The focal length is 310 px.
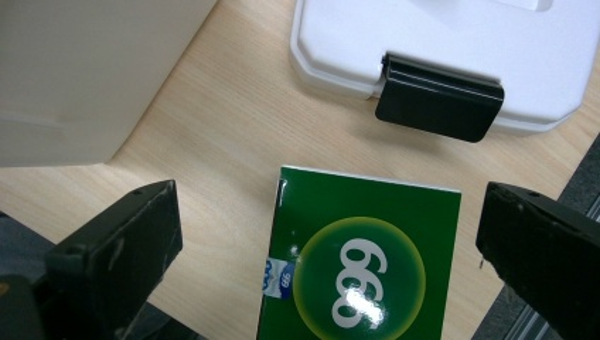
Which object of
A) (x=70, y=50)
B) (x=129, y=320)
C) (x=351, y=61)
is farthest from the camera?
(x=351, y=61)

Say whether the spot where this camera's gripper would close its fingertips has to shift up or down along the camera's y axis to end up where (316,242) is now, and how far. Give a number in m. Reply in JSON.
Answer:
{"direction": "down", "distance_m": 0.023}

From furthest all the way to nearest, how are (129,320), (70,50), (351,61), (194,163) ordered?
(194,163) > (351,61) > (70,50) > (129,320)

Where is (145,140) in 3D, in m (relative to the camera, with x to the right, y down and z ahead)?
(-0.099, -0.018, 0.197)

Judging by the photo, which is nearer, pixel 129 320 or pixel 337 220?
pixel 129 320

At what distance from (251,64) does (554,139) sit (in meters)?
0.207

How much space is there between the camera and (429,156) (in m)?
0.202

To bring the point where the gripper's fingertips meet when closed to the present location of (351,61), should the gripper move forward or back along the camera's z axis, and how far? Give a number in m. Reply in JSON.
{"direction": "forward", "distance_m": 0.061}

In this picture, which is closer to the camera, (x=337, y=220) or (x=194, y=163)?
(x=337, y=220)

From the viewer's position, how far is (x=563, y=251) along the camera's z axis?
0.208 feet

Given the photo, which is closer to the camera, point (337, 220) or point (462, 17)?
point (337, 220)

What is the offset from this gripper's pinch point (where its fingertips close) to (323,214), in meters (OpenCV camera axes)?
(0.001, 0.011, 0.011)

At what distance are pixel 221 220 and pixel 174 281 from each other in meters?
0.049

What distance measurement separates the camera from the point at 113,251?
6.0cm

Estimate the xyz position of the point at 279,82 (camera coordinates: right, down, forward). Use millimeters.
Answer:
(-13, -56, 199)

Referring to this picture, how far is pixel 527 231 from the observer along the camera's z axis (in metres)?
0.072

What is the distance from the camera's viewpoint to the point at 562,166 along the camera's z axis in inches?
8.02

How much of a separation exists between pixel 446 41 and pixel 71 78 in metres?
0.187

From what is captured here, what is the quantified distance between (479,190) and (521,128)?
4.6cm

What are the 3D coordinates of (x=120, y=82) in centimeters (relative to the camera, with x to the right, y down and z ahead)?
(-9.0, -4.4, 15.4)

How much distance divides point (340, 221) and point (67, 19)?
0.400ft

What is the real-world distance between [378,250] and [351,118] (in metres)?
0.101

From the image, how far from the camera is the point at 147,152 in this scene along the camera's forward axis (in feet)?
0.645

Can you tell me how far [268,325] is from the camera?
0.124 m

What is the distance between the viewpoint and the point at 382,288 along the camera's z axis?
124mm

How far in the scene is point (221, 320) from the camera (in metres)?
0.198

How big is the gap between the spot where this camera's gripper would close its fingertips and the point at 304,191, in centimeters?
1.3
